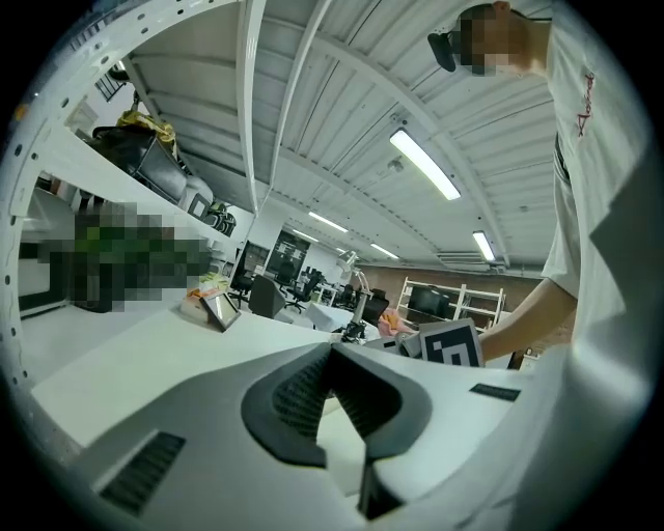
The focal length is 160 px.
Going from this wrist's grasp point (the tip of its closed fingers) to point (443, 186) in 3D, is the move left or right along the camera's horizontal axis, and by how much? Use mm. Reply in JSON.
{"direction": "right", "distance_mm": 1364}

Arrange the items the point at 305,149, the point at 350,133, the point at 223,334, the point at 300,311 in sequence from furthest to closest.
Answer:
1. the point at 300,311
2. the point at 305,149
3. the point at 350,133
4. the point at 223,334

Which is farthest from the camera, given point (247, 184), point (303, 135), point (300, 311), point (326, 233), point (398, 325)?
point (326, 233)

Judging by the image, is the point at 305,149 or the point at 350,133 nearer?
the point at 350,133

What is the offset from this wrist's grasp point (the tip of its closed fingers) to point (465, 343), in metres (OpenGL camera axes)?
(0.126, -0.028, -0.007)

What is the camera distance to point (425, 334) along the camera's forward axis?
6.07 inches

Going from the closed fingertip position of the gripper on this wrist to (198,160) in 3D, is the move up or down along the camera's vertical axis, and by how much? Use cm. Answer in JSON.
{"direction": "up", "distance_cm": 73.1}

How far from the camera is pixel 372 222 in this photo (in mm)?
4049

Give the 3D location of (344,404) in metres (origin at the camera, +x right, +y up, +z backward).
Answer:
(0.009, -0.087, -0.075)

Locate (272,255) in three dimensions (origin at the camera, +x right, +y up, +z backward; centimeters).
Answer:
(-177.3, 21.8, -458.8)

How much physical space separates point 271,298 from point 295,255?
3.449 m

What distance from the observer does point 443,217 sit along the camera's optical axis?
2629 millimetres

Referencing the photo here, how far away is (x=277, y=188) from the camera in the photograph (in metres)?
3.970

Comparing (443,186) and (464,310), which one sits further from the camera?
(464,310)

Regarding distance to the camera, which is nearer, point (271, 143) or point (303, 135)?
point (271, 143)

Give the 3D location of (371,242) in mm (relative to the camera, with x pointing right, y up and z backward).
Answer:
(1302, 651, -4798)

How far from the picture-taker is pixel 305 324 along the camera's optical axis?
9.680 feet

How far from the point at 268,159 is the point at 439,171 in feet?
5.881

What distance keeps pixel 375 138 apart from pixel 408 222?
2.195m

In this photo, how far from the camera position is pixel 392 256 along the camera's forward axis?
4832 mm

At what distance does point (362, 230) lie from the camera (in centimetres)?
481.8

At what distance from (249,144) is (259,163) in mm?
970

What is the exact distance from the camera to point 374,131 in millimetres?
1591

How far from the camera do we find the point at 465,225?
2517 millimetres

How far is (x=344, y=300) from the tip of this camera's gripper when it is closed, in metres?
4.844

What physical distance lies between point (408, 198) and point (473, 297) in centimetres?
331.2

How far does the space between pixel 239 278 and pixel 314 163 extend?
2.419 metres
